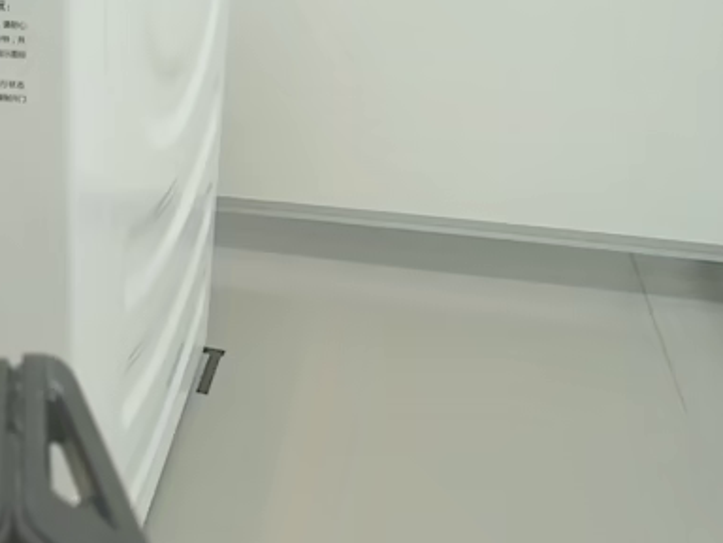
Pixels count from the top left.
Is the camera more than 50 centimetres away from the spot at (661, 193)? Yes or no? yes
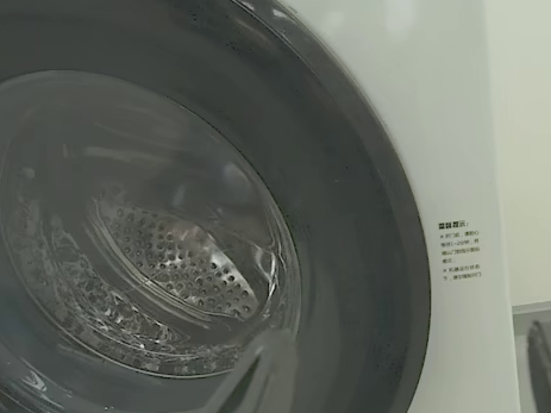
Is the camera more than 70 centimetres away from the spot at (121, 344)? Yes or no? no
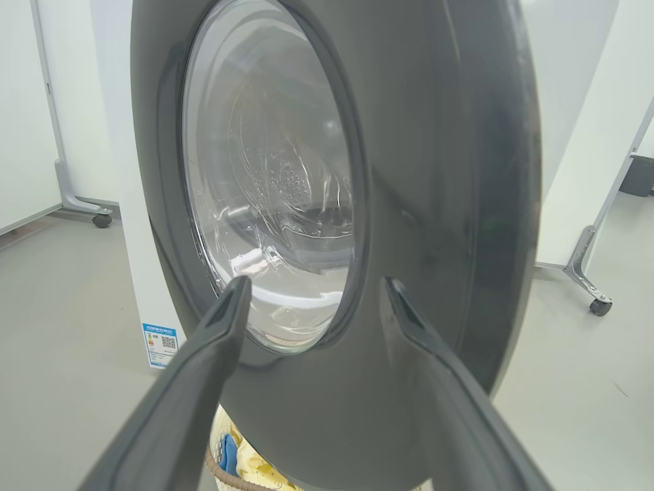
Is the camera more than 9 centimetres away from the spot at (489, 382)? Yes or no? yes
